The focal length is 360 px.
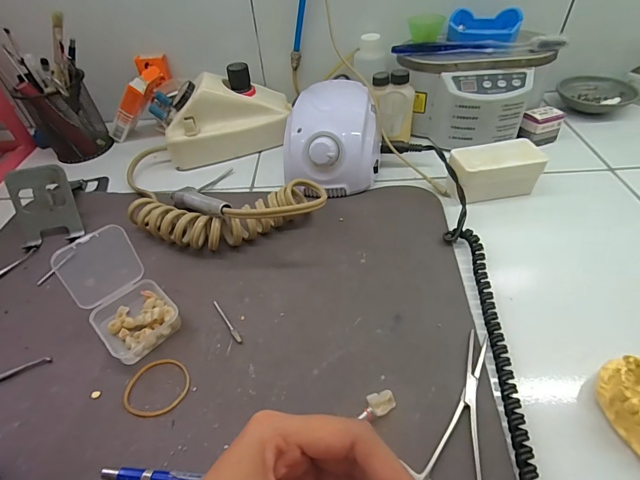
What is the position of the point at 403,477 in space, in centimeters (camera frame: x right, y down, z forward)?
(3.3, 9.4, 14.4)

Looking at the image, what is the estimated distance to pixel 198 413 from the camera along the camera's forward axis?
24.3 cm

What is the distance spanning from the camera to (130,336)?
281mm

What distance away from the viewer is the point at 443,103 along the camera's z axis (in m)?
0.43

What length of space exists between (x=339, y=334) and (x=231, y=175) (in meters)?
0.26

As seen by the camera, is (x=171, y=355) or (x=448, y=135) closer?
(x=171, y=355)

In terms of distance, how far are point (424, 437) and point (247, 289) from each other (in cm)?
17.7

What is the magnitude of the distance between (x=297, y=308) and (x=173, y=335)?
0.338 feet

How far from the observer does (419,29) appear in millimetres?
432

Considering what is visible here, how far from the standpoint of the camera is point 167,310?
0.945 ft

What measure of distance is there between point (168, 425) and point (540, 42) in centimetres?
51.4

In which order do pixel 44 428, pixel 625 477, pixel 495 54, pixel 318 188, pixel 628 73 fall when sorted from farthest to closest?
pixel 628 73, pixel 495 54, pixel 318 188, pixel 44 428, pixel 625 477

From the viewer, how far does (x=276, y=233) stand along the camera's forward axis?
368 millimetres

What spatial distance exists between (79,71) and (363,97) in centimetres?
36.8

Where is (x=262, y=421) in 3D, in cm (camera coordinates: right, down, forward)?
(-2.6, 8.2, 16.2)

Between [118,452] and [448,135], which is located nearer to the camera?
[118,452]

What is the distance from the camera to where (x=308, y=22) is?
46.4cm

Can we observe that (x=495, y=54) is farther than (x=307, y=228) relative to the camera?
Yes

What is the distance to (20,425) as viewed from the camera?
245 millimetres

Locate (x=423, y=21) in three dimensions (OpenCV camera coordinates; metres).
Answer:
(0.119, -0.254, 0.427)

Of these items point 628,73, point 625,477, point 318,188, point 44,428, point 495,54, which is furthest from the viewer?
point 628,73

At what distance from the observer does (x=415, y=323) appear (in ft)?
0.94

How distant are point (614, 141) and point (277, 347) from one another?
0.51 m
